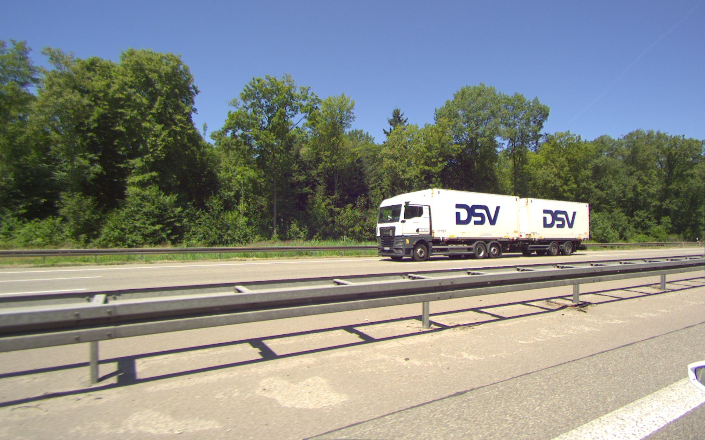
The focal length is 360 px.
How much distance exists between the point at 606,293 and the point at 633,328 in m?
3.04

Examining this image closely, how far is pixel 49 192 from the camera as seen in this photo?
113 feet

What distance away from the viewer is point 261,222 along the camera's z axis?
1673 inches

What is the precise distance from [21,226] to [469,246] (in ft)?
119

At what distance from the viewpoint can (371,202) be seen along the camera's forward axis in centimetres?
5998

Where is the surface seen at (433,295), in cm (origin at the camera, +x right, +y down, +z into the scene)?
(108, 96, 495)

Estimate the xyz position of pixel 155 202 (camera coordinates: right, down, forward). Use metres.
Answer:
(-18.52, -1.75, 33.46)

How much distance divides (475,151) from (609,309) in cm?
6620

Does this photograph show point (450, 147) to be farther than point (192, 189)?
Yes

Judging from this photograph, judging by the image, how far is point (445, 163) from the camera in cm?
6555

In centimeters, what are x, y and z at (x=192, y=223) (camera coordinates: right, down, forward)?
(-1632, 13, 3636)

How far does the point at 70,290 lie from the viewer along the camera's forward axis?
8.13 m

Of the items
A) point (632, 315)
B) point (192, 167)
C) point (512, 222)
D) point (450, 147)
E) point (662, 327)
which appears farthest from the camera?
point (450, 147)

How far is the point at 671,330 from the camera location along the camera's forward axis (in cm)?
527

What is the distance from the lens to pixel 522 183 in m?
67.8

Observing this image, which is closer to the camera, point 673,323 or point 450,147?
point 673,323

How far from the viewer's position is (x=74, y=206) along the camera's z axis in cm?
3116

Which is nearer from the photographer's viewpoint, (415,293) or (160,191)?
(415,293)

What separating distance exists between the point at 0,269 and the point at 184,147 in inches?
1395

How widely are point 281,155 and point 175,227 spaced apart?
51.1 ft

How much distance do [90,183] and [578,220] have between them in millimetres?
45733

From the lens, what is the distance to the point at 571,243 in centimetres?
2849

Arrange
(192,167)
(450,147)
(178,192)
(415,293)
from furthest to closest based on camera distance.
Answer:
(450,147), (192,167), (178,192), (415,293)
